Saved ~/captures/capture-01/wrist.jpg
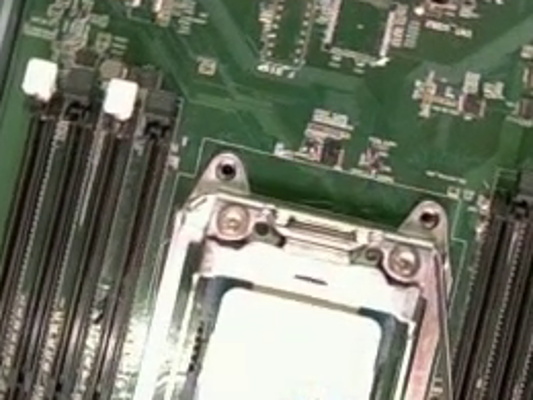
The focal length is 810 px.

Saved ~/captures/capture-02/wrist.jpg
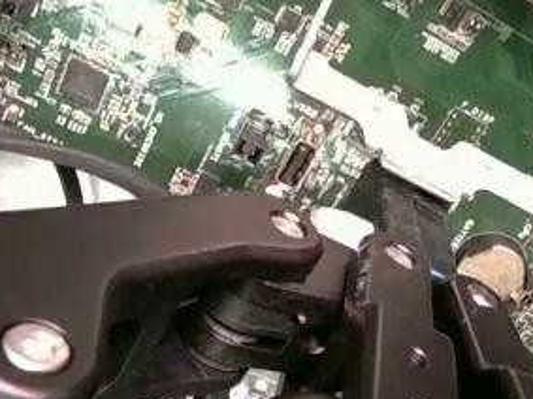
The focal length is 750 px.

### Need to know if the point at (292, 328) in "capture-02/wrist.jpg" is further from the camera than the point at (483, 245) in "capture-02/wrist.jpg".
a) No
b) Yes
a) No

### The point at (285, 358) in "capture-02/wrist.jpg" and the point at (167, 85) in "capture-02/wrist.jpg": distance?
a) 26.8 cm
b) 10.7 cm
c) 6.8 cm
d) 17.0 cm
b) 10.7 cm

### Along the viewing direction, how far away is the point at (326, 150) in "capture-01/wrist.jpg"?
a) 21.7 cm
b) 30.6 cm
a) 21.7 cm

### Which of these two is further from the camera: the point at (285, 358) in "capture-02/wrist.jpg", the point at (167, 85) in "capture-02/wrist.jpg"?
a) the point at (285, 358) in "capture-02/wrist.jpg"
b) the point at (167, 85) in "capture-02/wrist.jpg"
b) the point at (167, 85) in "capture-02/wrist.jpg"

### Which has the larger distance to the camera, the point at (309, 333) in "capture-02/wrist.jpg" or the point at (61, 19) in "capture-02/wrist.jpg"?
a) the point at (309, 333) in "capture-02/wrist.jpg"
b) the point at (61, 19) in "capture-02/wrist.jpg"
b) the point at (61, 19) in "capture-02/wrist.jpg"

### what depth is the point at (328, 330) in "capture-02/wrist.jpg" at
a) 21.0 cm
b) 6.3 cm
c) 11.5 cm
c) 11.5 cm

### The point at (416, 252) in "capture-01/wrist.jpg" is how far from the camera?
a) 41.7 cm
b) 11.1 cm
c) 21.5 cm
c) 21.5 cm

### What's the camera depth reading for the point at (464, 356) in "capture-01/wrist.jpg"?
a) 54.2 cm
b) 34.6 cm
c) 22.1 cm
c) 22.1 cm

